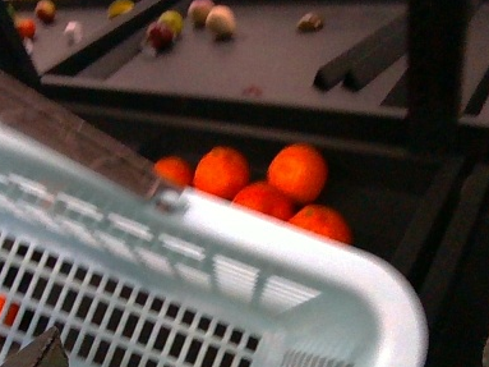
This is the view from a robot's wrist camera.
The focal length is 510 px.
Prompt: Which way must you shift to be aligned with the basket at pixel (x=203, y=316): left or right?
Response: Left

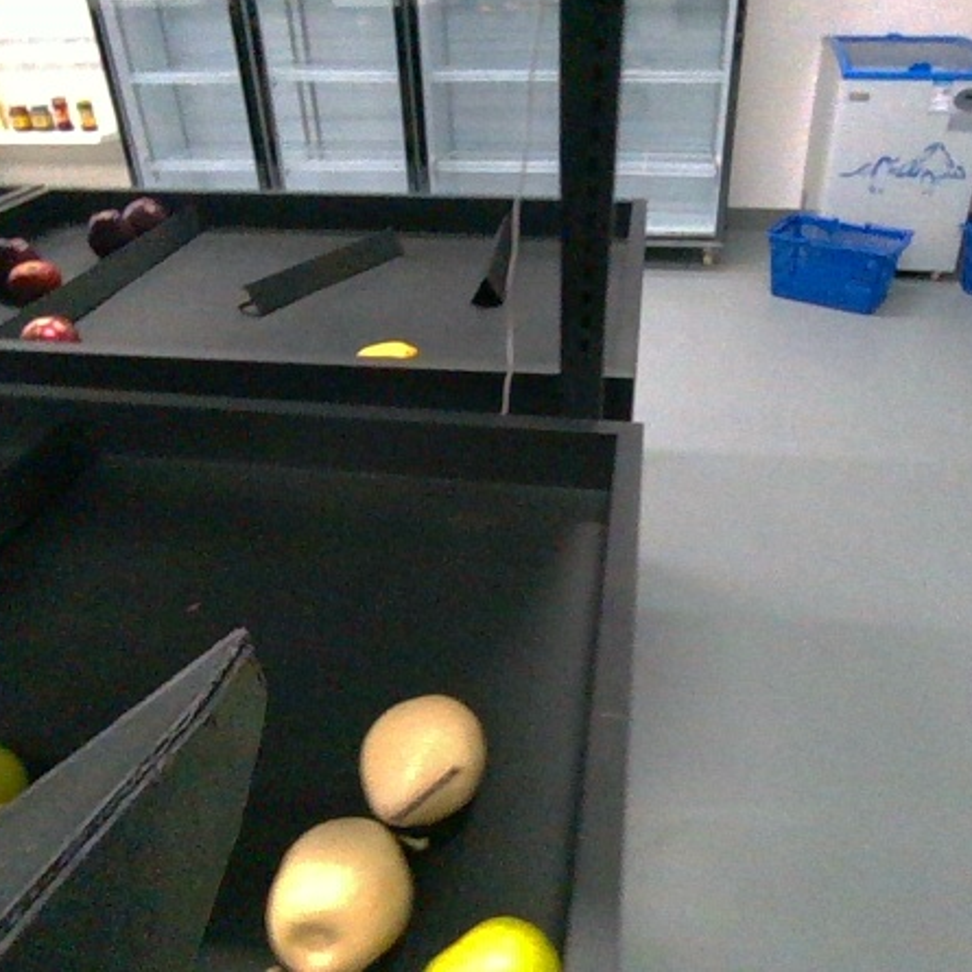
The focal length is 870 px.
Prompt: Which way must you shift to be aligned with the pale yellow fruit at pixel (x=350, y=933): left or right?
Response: Left

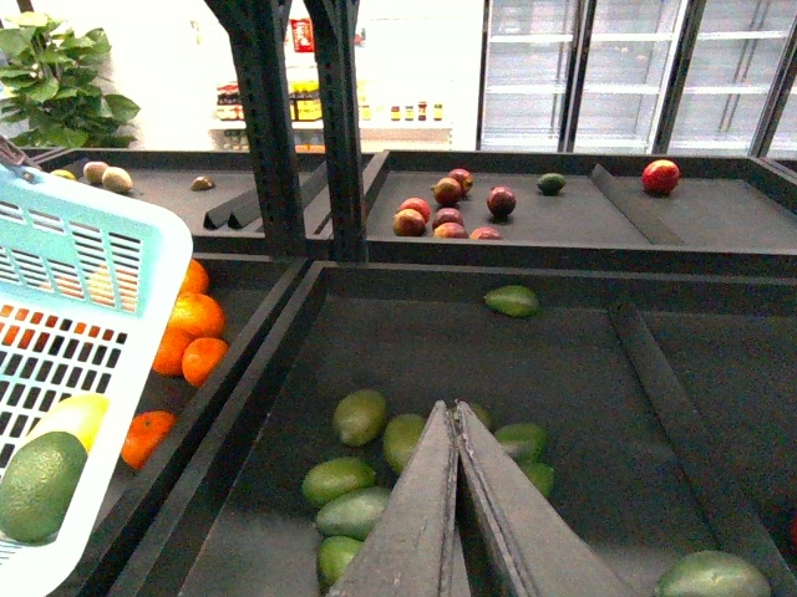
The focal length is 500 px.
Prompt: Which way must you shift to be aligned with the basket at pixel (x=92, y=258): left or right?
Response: Left

